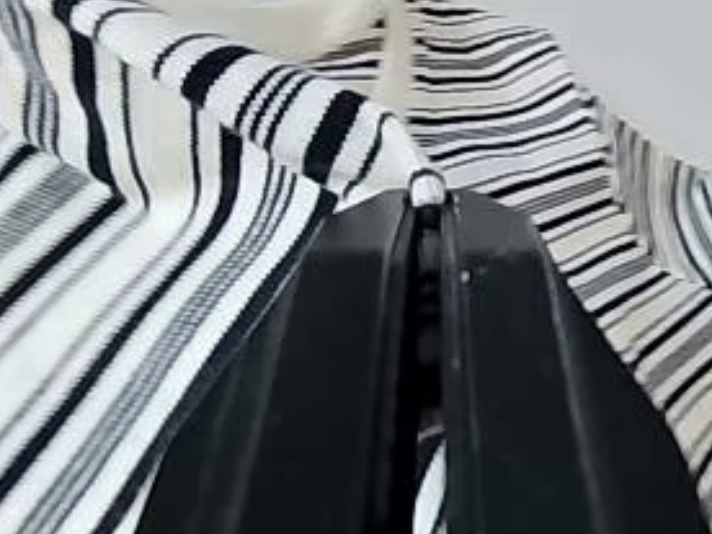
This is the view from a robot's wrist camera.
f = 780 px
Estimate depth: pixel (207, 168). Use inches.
6.1

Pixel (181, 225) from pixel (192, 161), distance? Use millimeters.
14

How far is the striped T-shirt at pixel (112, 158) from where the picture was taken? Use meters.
0.162

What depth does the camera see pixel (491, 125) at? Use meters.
0.297

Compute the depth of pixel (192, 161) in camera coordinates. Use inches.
6.1

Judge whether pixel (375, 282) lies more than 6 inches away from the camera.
No.

